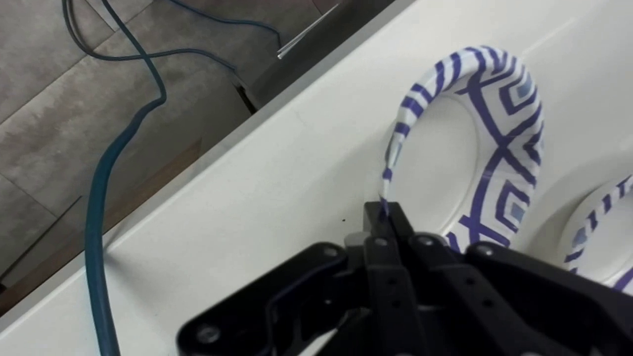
> Please tell me the depth of point x=163, y=84 as seen from the camera. No need to be exact.
96 cm
> Please tell me the depth of point x=206, y=169 as seen from the camera. No need to be exact.
21 cm
> Please tell me the depth of point x=104, y=81 as seen from the camera. No need to be exact.
93 cm
> Please tell me the depth of point x=319, y=248 as seen from the camera. No need to be exact.
12 cm
> Please tell me the depth of point x=219, y=233 as seen from the camera. No need to be exact.
22 cm
